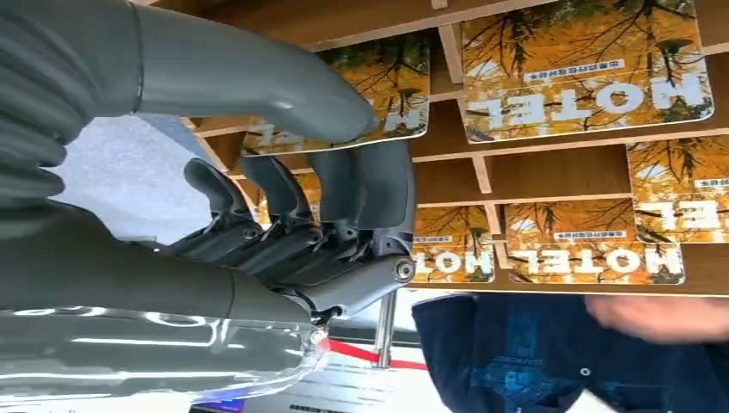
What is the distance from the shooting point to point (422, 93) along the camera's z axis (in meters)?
0.114

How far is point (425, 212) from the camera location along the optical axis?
0.170m

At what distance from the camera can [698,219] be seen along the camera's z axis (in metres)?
0.124

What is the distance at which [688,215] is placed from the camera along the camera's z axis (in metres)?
0.125
